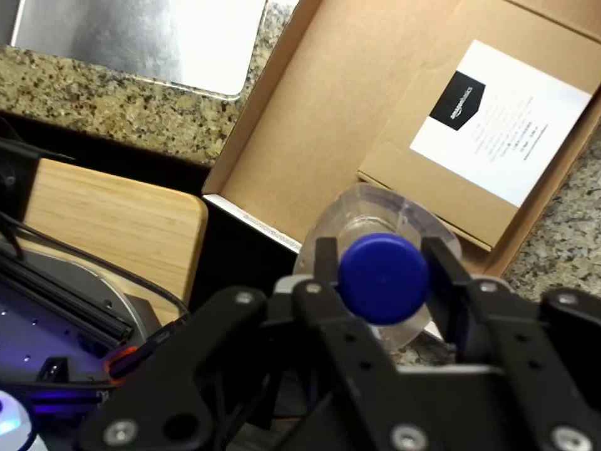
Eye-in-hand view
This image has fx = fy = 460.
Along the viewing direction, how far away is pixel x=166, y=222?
Roughly 47.0 centimetres.
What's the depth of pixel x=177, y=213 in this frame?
Roughly 46.7 centimetres.
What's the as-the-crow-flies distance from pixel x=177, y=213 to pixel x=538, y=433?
Roughly 43.1 centimetres.
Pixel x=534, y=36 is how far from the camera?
Roughly 46.3 centimetres.
